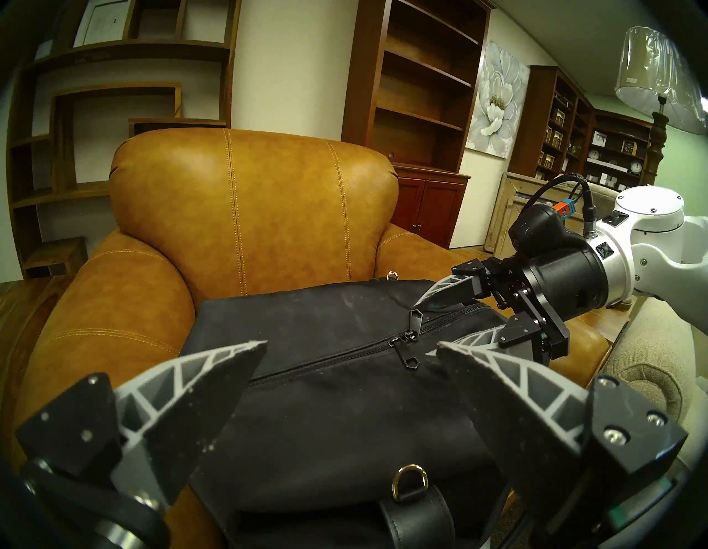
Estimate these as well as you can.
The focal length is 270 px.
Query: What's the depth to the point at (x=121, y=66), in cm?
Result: about 96.8 cm
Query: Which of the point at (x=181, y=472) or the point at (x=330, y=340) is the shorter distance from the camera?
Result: the point at (x=181, y=472)
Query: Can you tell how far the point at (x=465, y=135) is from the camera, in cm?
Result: about 185.0 cm
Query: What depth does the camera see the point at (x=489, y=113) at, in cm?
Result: about 221.1 cm
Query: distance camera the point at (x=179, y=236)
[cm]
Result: about 55.8 cm
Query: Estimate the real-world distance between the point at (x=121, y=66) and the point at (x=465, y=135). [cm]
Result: about 214.3 cm
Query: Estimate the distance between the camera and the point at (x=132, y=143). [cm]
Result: about 53.6 cm
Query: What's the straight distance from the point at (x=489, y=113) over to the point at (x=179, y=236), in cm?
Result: about 267.8 cm
